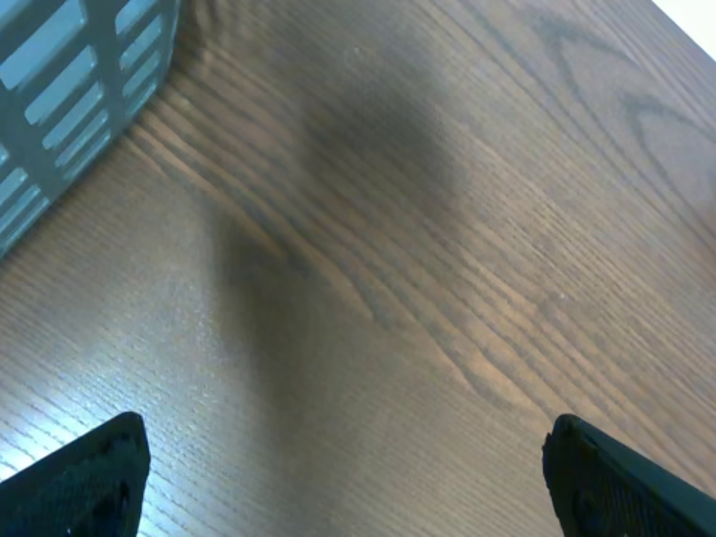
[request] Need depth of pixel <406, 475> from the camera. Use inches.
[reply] Maybe 10.7 inches.
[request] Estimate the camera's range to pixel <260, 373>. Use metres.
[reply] Maybe 0.254 metres.
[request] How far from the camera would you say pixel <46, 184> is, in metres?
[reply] Looks like 0.170 metres.
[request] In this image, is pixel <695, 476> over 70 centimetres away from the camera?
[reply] No
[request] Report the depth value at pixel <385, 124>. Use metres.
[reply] It's about 0.302 metres away.
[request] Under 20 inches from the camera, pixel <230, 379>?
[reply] Yes
